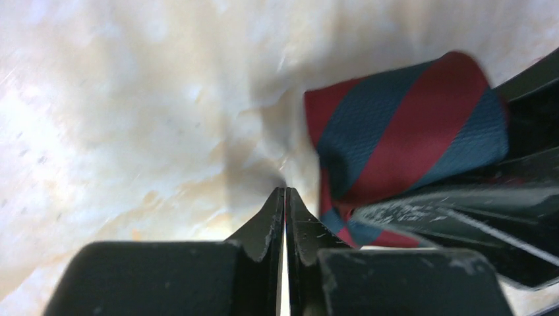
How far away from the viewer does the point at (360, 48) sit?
13.5 cm.
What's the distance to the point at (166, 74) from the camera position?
11.2 cm.
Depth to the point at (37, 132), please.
10.5 cm.
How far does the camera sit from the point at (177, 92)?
11.6 cm.
